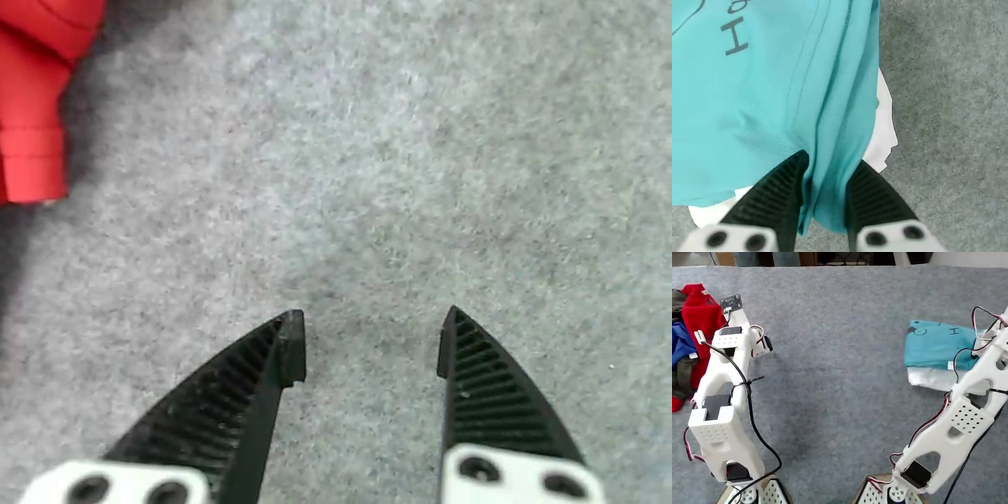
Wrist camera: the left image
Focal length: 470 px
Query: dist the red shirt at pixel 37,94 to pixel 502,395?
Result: Just about 13.0 centimeters.
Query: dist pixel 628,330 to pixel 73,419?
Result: Just about 18.0 centimeters.
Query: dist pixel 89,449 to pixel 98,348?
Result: Just about 3.2 centimeters.
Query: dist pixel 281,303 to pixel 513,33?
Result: Just about 11.1 centimeters.
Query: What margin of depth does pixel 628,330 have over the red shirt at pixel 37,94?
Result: Roughly 3.7 centimeters.
